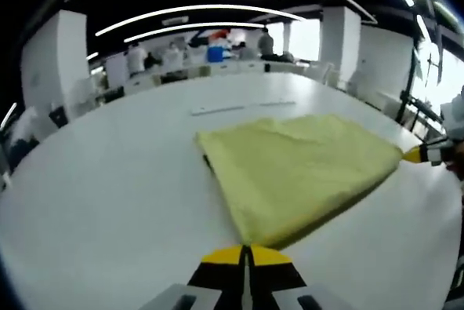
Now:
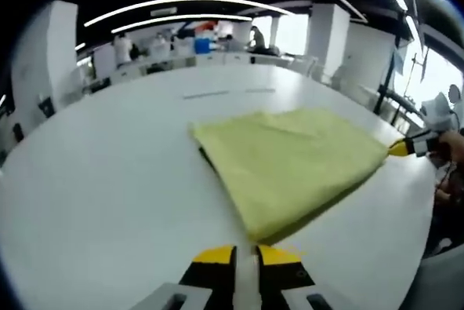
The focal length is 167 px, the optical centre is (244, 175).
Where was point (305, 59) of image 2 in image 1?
[319, 64]
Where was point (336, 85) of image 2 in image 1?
[353, 91]
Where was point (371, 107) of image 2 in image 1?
[389, 113]
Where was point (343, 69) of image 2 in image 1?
[359, 74]
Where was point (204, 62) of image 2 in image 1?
[218, 71]
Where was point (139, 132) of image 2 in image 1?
[136, 159]
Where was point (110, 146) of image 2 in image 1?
[104, 176]
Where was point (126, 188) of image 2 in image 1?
[115, 240]
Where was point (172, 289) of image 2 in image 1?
on the gripper
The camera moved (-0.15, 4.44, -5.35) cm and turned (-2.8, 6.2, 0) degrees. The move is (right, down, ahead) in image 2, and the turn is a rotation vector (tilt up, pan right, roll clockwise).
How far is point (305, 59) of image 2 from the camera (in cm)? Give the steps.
Same point in image 1: (319, 64)
Lens distortion: too large to triangulate
Depth ≈ 194.7 cm
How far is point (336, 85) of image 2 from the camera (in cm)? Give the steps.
Same point in image 1: (353, 91)
Lens distortion: too large to triangulate
Depth ≈ 267.3 cm
